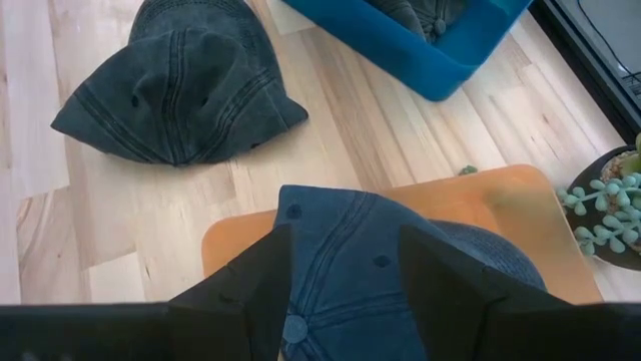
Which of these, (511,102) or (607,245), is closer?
(607,245)

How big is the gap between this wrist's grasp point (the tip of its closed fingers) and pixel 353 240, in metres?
0.092

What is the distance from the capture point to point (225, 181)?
296mm

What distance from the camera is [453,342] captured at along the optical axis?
72 mm

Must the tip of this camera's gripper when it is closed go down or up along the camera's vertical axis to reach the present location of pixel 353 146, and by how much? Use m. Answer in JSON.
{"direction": "up", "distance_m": 0.054}

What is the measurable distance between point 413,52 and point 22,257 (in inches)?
14.79

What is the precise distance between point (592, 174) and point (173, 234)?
347mm

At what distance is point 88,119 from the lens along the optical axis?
0.805 feet

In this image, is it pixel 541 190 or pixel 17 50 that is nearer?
pixel 541 190

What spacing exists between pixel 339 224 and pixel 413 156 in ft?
0.483

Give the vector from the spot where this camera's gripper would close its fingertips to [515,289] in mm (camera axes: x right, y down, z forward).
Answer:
(29, 3, -44)

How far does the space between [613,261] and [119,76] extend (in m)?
0.409

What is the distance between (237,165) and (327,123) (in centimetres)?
9.5

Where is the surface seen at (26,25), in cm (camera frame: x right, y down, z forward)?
(-31.2, -16.8, 34.3)

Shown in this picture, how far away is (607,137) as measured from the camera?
33.1 centimetres

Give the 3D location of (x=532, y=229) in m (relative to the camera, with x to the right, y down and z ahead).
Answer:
(0.167, 0.036, 0.254)

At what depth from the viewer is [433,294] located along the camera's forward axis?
0.267 ft

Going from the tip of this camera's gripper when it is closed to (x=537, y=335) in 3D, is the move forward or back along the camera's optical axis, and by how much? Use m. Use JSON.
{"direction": "back", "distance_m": 0.060}

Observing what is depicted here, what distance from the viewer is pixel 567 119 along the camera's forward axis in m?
0.336

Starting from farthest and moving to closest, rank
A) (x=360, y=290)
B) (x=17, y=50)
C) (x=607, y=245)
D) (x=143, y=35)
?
(x=17, y=50) > (x=143, y=35) > (x=607, y=245) > (x=360, y=290)

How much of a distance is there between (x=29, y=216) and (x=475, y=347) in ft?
1.157

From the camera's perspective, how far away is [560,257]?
240 mm

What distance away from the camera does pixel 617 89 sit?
33.2cm

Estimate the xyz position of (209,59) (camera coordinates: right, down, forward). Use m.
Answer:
(-0.094, -0.106, 0.276)

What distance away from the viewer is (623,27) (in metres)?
0.373

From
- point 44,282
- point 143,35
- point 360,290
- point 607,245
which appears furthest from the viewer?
point 143,35

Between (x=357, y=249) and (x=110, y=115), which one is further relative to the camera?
(x=110, y=115)
